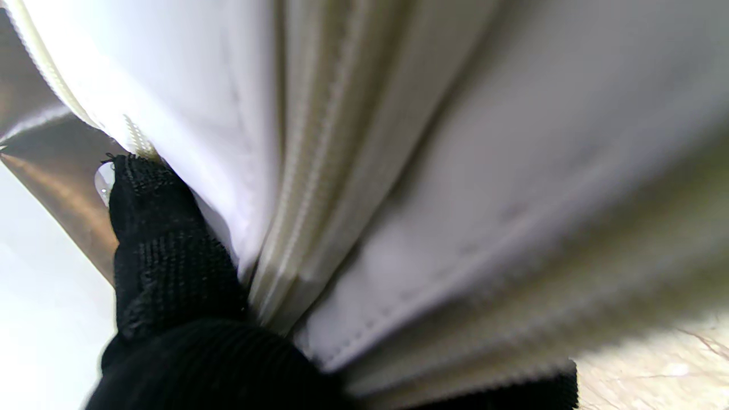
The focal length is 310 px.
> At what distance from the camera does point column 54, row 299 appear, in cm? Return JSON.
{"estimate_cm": 33.8}
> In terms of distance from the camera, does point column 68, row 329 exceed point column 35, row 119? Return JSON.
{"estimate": false}
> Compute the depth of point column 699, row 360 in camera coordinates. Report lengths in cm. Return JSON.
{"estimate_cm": 13.5}
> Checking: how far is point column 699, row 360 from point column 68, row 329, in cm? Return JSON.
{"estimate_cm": 50.8}
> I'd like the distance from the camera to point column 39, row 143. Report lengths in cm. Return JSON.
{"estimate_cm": 39.8}
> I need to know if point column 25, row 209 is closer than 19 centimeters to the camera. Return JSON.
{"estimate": false}
